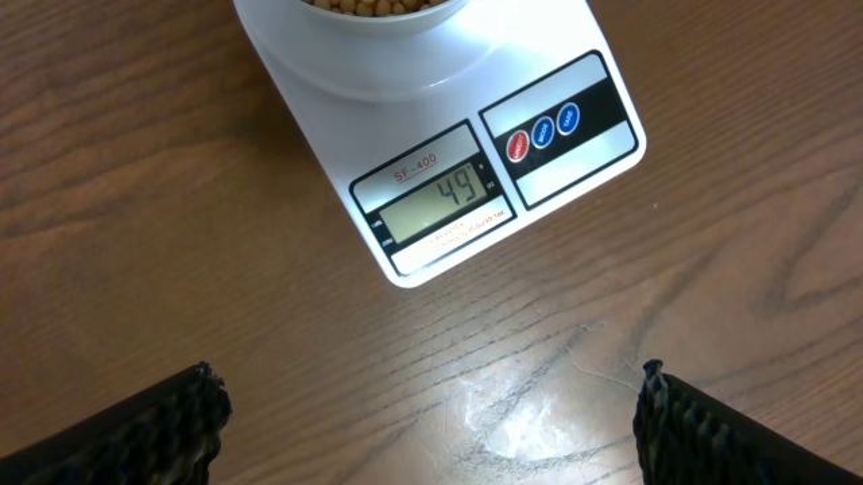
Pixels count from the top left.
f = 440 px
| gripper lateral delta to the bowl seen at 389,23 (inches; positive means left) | 0.7 |
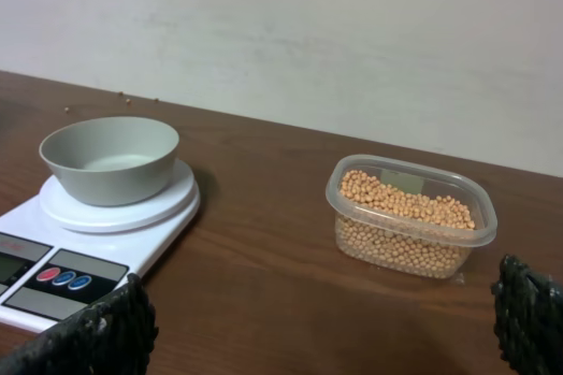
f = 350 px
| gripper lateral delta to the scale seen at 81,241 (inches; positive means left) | 8.1 |
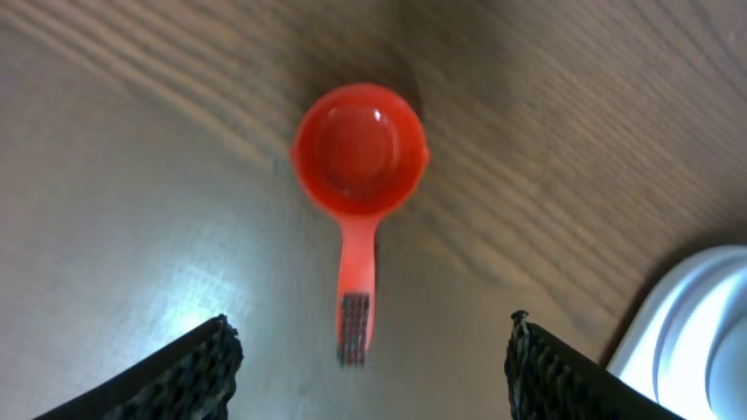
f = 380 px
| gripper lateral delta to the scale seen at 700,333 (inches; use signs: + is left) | -7.9 |
